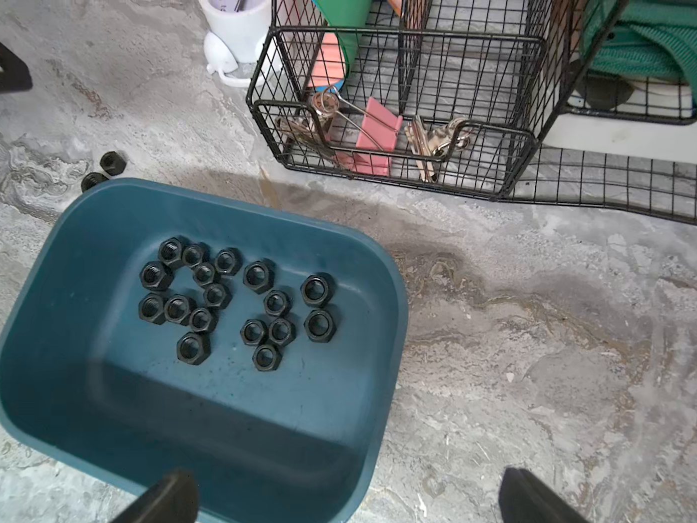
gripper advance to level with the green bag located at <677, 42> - 0.124 m
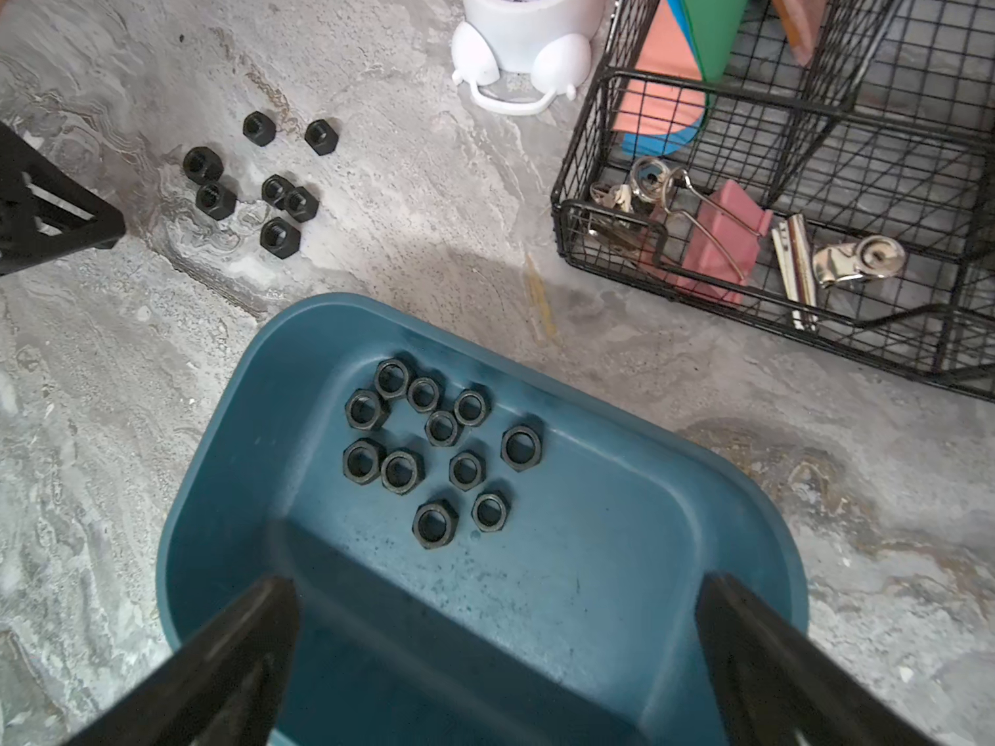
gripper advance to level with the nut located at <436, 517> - 0.109 m
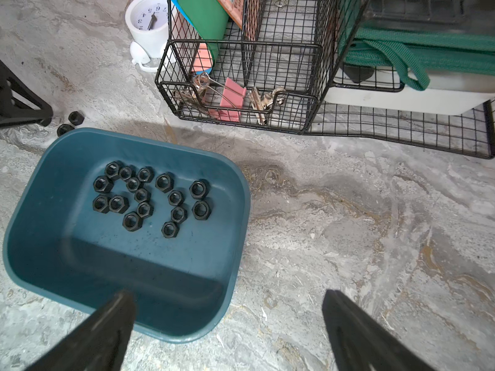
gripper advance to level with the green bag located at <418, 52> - 0.149 m
